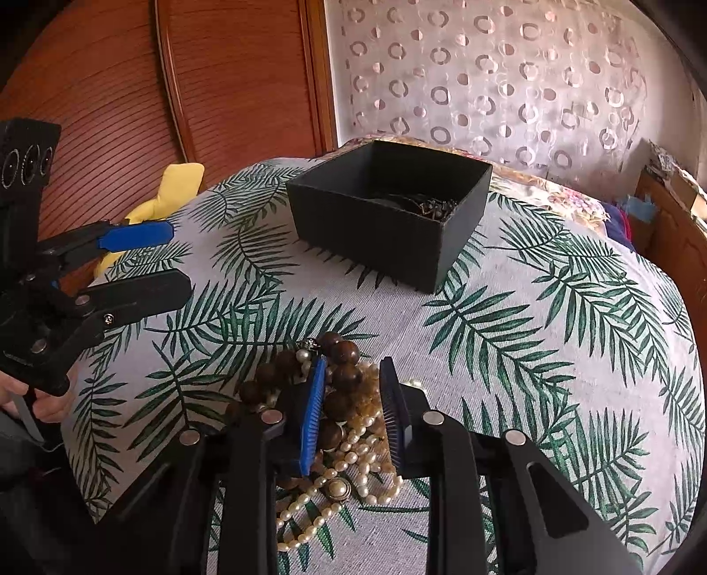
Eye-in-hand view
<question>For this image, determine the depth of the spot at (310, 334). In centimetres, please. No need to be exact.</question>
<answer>16cm</answer>
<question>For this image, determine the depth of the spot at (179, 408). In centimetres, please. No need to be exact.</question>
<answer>13cm</answer>
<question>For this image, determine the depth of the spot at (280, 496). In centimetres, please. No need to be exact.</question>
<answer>10cm</answer>
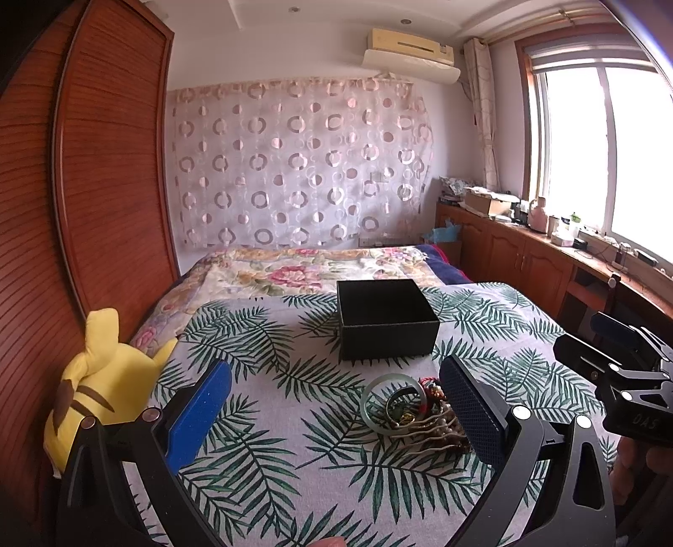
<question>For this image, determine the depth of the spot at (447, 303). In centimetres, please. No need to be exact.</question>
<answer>46cm</answer>
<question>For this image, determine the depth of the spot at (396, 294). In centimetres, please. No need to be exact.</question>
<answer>42cm</answer>
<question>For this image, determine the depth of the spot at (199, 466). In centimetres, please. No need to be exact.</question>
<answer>18cm</answer>
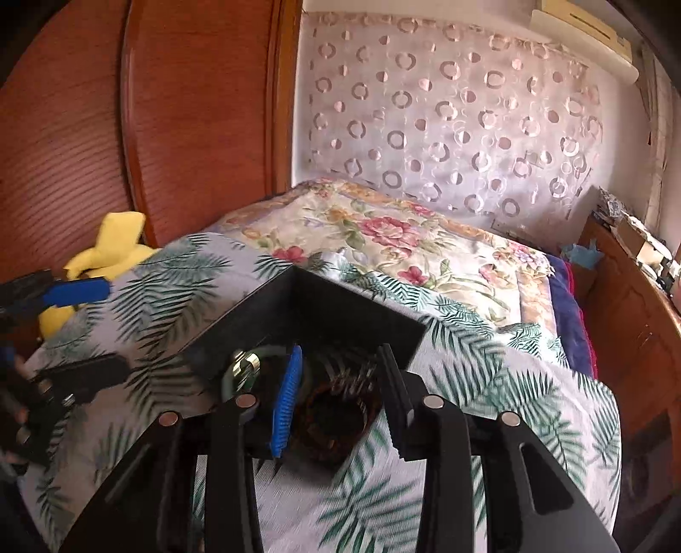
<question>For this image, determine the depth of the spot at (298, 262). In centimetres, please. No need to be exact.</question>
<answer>80cm</answer>
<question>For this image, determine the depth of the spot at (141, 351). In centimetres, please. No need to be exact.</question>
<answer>20cm</answer>
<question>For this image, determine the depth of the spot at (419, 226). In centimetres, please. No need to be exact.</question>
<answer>111cm</answer>
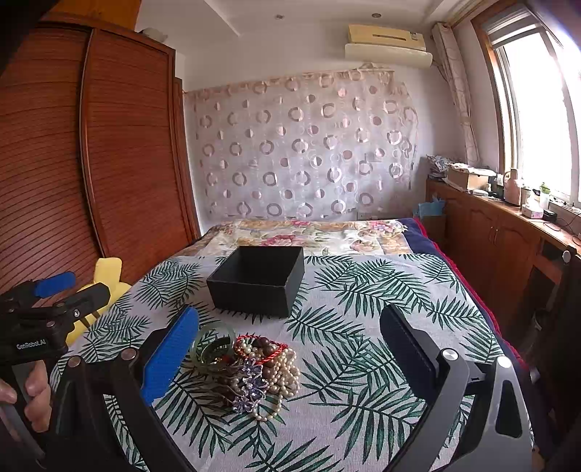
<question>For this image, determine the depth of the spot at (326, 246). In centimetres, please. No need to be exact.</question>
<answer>122cm</answer>
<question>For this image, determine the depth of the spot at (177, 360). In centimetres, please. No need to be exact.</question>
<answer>8cm</answer>
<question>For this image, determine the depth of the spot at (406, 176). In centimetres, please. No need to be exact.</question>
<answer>191cm</answer>
